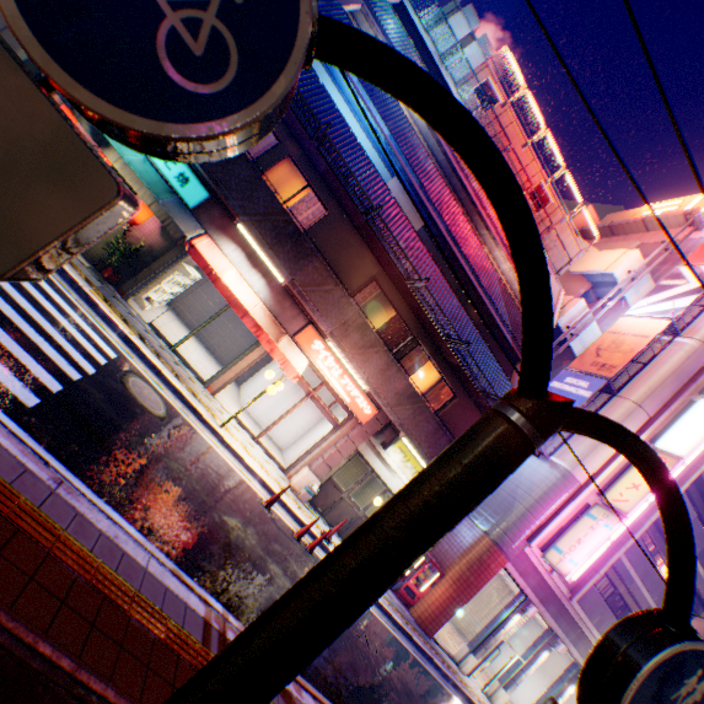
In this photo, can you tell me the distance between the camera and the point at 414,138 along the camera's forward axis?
15.1 metres

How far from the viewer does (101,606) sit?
12.3 feet

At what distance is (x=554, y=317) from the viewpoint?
20.3 m

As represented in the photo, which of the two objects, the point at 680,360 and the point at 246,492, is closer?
the point at 246,492

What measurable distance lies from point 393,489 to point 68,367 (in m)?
11.5

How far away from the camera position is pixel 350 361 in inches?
498

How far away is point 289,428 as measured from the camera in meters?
16.9

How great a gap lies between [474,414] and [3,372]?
571 inches

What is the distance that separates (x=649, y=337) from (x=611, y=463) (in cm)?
668

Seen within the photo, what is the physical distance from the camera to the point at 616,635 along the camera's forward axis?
1.51 m

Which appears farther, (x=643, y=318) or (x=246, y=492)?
(x=643, y=318)

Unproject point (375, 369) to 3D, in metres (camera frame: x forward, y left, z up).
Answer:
(12.91, -0.76, -0.54)

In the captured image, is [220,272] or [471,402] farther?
[471,402]

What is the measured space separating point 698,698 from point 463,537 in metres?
18.0

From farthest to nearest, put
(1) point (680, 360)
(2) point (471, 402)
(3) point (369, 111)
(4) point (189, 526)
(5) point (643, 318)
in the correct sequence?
(5) point (643, 318), (1) point (680, 360), (2) point (471, 402), (3) point (369, 111), (4) point (189, 526)

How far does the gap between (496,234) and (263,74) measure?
761 inches

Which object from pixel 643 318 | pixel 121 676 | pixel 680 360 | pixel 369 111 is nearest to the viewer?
pixel 121 676

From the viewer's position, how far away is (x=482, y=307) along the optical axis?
16.9 m

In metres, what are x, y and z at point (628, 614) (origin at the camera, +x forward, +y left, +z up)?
(1.56, -1.07, -1.01)

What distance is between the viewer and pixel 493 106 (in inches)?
815

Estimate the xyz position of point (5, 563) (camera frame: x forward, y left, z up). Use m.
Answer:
(3.24, 2.84, -1.73)

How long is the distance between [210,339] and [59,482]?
568 inches

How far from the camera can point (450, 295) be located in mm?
14293
